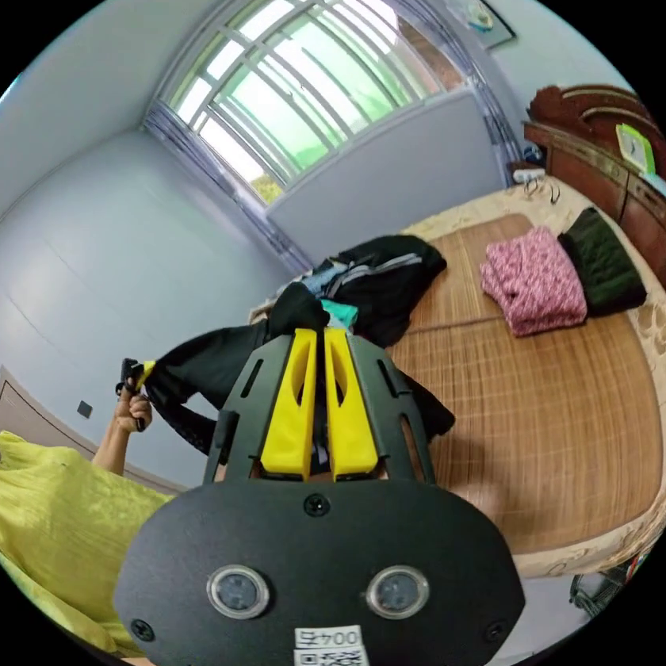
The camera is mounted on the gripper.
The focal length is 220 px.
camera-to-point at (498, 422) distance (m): 0.6
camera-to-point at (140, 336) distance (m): 1.8
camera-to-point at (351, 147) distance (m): 1.7
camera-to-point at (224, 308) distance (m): 2.5
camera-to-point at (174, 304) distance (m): 2.1
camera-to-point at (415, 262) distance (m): 1.1
